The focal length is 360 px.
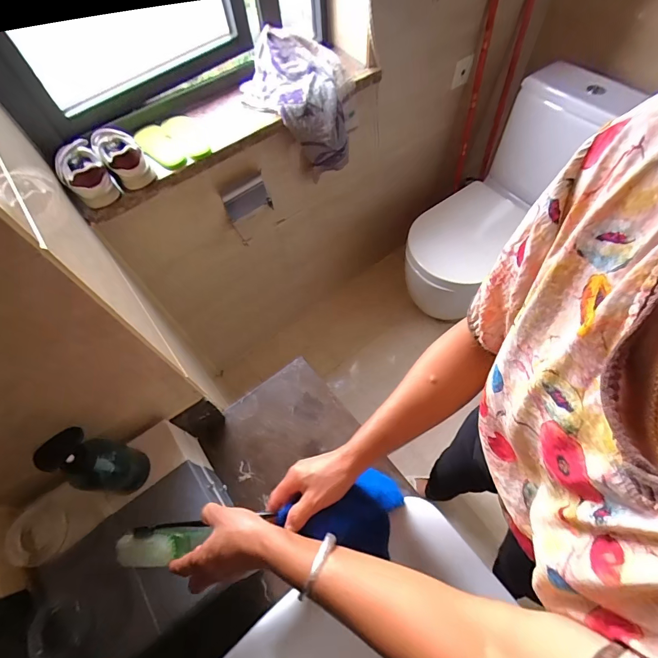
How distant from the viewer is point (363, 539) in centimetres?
46.3

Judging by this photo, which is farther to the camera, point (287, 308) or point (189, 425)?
point (287, 308)

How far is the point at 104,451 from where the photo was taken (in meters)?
0.47

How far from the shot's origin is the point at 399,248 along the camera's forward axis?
66.03 inches

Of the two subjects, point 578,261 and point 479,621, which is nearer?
point 578,261

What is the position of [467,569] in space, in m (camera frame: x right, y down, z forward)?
(0.189, 0.329, 0.488)

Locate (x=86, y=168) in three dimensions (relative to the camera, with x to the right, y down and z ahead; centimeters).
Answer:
(-47.3, -31.2, 69.4)

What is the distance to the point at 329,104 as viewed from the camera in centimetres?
86.9

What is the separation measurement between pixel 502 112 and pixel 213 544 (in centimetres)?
172.2

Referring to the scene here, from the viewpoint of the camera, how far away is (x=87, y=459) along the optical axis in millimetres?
447

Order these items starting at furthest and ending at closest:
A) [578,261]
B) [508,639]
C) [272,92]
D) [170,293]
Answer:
[170,293], [272,92], [508,639], [578,261]

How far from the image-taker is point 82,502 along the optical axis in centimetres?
50.1

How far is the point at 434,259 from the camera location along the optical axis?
155.5 cm

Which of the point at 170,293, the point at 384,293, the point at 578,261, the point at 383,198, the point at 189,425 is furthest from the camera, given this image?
the point at 384,293

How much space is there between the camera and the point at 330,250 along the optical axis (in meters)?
1.42

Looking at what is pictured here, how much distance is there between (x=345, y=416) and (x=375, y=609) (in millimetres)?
394

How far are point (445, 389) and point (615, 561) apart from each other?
0.801ft

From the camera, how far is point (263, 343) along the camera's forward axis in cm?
154.6

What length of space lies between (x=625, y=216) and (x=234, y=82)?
0.93 meters

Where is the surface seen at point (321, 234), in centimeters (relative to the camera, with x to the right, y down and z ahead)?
(-2.8, -35.3, 133.1)

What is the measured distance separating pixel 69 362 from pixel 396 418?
0.40 meters

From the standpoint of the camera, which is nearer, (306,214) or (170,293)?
(170,293)

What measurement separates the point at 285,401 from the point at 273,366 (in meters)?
0.91
